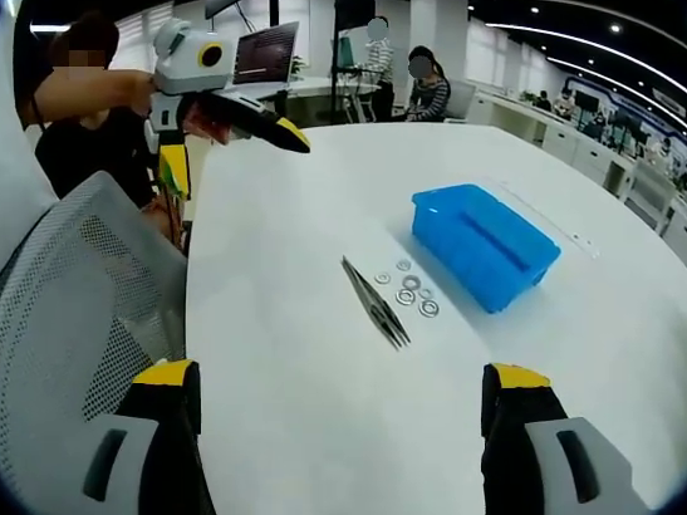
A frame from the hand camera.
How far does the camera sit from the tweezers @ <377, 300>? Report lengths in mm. 255 millimeters
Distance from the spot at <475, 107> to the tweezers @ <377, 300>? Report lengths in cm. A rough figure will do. 322 centimeters
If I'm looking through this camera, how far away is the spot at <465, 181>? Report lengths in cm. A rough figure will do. 47 centimeters
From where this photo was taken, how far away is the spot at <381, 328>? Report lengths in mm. 230 millimeters
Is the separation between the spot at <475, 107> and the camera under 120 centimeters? no
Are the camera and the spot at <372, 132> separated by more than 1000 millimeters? no
